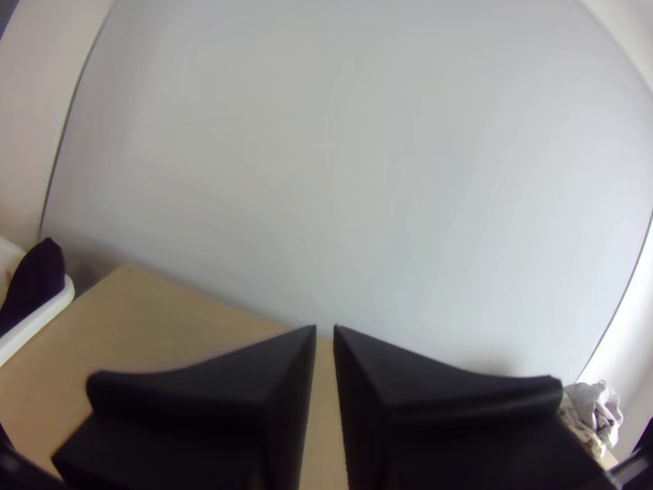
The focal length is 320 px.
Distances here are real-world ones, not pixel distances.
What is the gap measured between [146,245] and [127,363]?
38.0 cm

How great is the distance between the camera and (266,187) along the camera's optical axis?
0.615 m

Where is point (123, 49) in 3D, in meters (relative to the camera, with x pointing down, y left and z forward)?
(-0.451, 0.461, 0.505)

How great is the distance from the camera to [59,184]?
0.561m

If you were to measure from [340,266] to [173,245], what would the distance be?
1.197ft

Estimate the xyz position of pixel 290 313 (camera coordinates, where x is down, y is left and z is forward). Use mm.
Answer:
(153, 79, 689)

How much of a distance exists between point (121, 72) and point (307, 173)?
497 mm

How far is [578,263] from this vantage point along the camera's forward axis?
0.737 m

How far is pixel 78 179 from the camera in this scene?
1.857 feet

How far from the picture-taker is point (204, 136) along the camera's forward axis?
22.71 inches

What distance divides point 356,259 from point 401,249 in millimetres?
101

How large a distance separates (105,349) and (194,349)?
12.8 centimetres

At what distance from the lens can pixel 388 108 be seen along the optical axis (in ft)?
1.944

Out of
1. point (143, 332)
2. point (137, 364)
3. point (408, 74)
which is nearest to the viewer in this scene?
point (137, 364)

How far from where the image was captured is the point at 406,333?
2.400 feet

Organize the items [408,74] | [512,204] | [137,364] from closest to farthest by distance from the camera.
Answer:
[137,364] < [408,74] < [512,204]

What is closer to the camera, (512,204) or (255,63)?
(255,63)

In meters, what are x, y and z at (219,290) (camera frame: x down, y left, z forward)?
(0.100, 0.235, 0.661)

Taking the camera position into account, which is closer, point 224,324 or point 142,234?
point 224,324

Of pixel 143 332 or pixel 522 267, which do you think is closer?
pixel 143 332

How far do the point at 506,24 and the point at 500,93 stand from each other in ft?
0.688

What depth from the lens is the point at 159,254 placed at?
629mm

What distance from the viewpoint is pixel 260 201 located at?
24.43 inches
